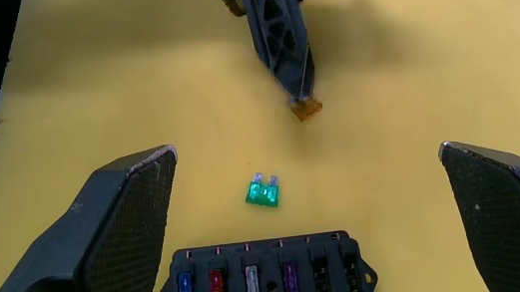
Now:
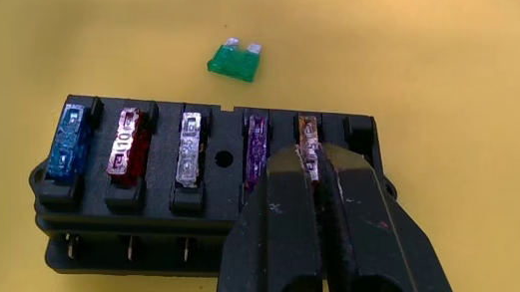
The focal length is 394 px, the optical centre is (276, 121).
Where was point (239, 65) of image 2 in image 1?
[266, 196]
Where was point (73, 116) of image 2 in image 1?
[185, 280]
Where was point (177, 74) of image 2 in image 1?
[223, 208]
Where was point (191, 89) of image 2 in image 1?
[235, 219]
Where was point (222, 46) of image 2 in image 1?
[251, 182]
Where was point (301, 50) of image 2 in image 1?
[305, 175]
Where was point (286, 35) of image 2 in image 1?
[293, 164]
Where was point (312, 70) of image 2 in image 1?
[315, 191]
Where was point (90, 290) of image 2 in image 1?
out of view
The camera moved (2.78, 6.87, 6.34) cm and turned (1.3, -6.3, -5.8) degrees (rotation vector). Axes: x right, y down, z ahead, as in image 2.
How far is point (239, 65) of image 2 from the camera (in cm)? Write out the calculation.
In image 1: (266, 196)
Lens distortion: small
Without the rotation = (266, 196) rotated by (-1.3, 6.3, 5.8) degrees = (301, 206)
Parallax in y = 206 - 65 = 141 px
Pixels from centre = 206 - 121 = 85 px
Depth = (focal length · move down - pixels from centre · move ahead) / parallax = (394 · 6.87 - 85 · 6.34) / 141 = (2706.78 - 538.9) / 141 = 2167.88 / 141 = 15.4 cm
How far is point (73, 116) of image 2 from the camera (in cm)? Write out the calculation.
In image 1: (185, 280)
Lens distortion: small
Without the rotation = (185, 280) rotated by (-1.3, 6.3, 5.8) degrees = (213, 279)
Parallax in y = 279 - 116 = 163 px
Pixels from centre = 279 - 121 = 158 px
Depth = (focal length · move down - pixels from centre · move ahead) / parallax = (394 · 6.87 - 158 · 6.34) / 163 = (2706.78 - 1001.72) / 163 = 1705.06 / 163 = 10.5 cm
